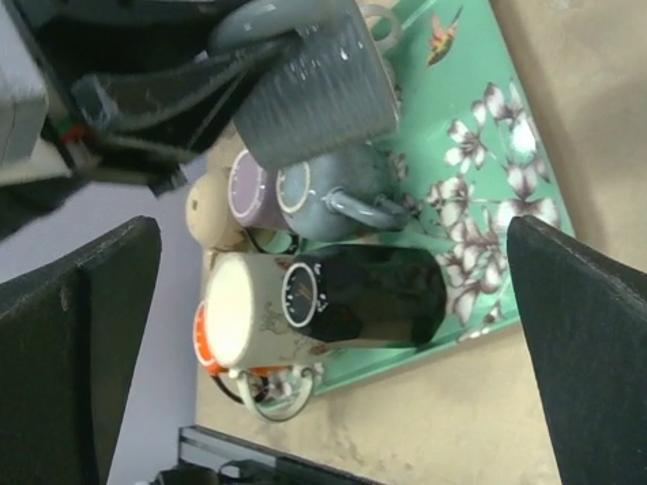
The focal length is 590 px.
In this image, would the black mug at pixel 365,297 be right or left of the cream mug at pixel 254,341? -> right
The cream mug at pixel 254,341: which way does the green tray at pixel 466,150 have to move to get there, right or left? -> left
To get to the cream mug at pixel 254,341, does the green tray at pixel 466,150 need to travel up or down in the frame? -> down
